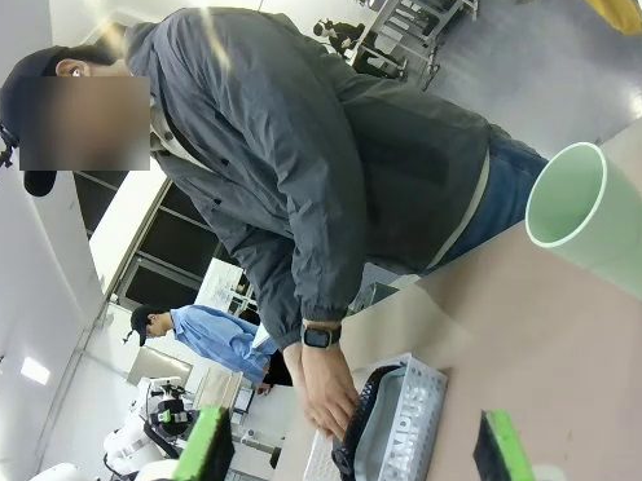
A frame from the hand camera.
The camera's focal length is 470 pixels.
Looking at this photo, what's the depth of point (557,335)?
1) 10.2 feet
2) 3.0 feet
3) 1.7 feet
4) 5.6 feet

3)

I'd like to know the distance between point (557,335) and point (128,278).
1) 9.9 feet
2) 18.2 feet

2)

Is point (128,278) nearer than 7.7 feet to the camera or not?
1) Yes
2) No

2)

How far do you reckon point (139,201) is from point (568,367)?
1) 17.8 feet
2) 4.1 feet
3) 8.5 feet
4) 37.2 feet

1)

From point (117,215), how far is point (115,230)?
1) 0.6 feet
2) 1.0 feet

1)

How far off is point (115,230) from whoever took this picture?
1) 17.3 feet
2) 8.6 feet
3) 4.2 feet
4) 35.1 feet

1)

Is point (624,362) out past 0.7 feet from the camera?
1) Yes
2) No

1)

